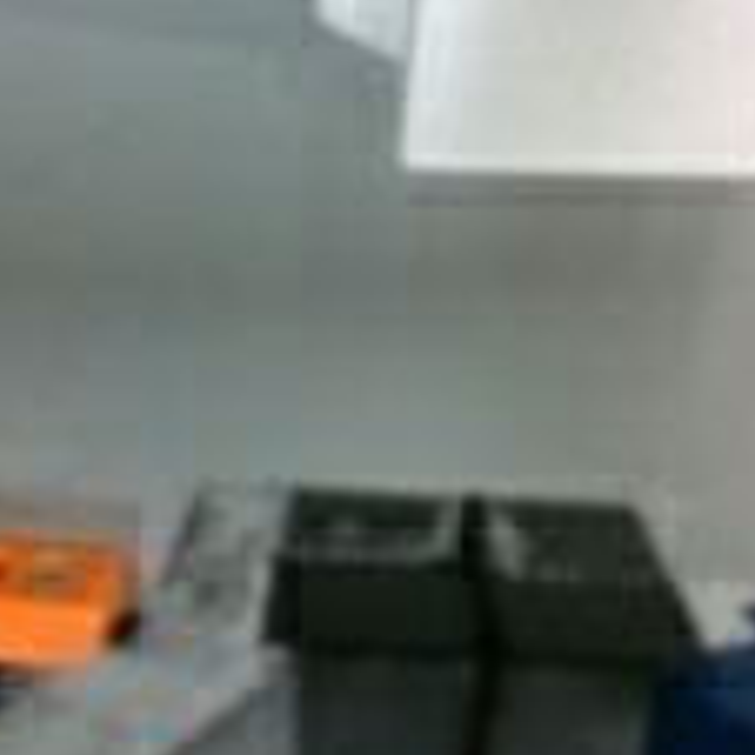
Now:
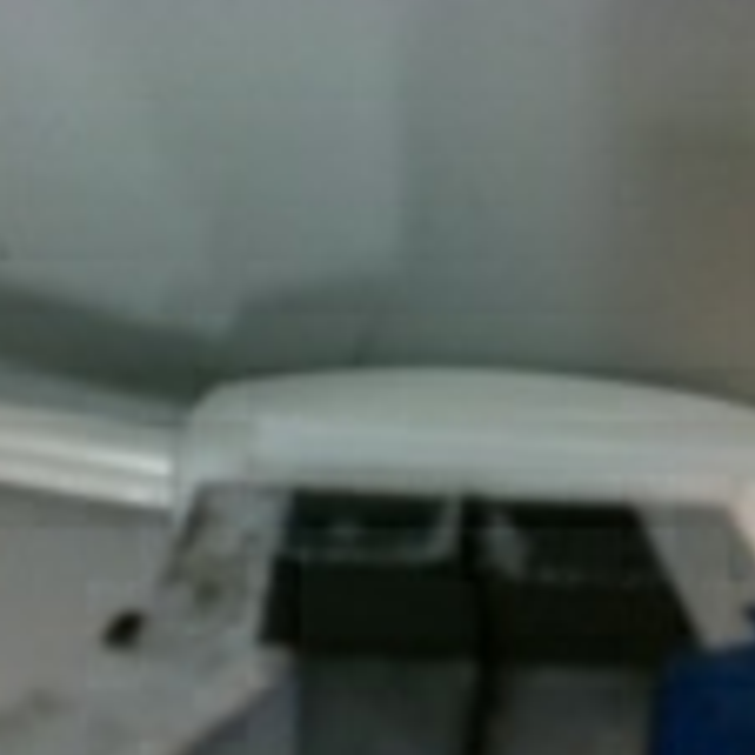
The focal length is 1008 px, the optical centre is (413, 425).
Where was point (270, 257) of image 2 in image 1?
out of view
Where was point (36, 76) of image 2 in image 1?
out of view
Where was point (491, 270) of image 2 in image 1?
out of view
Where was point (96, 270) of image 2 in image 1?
out of view
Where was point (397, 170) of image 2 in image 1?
out of view
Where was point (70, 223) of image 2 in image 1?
out of view
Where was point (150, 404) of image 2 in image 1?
out of view
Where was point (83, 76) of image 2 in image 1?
out of view
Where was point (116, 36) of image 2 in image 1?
out of view
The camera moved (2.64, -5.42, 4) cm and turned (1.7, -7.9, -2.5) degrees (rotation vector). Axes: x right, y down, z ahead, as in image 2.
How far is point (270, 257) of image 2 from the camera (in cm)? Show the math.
Same point in image 1: out of view, so can't triangulate
Depth ~ 8.1 cm
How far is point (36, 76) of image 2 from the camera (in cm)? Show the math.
Same point in image 1: out of view, so can't triangulate
Depth ~ 7.7 cm
